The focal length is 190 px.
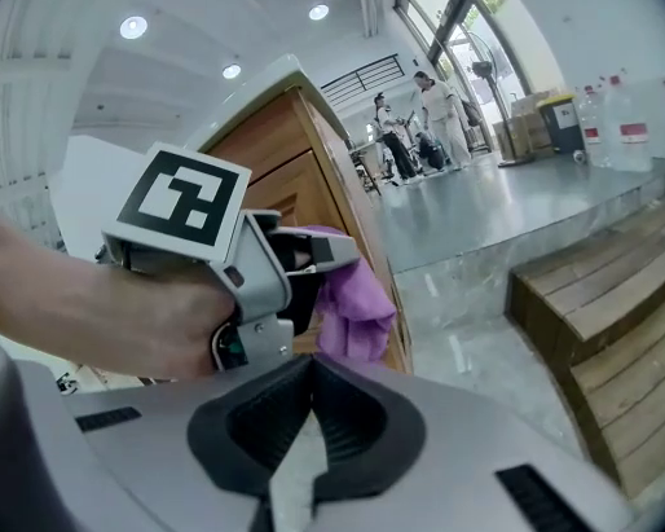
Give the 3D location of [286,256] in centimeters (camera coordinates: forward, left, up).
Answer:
(13.7, 3.3, 0.6)

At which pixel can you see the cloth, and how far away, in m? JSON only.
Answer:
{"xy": [352, 297], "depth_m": 0.190}

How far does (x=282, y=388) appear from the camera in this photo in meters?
0.066

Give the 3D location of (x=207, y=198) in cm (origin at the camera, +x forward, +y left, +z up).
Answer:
(10.2, 7.6, 4.1)

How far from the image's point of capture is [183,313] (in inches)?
3.96

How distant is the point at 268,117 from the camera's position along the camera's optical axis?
17.8 centimetres

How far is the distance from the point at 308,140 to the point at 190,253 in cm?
16.6

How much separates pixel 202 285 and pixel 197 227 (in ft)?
0.116

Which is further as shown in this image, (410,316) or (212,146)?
(410,316)

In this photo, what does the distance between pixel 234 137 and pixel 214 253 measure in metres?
0.185

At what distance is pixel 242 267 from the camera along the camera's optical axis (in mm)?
108

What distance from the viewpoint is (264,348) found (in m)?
0.124

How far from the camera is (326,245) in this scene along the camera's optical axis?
154 mm

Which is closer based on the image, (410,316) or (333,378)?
(333,378)

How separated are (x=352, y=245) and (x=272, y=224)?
0.080 meters

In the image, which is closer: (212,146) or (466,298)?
(212,146)

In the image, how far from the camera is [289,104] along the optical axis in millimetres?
169

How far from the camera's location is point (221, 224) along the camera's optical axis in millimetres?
104
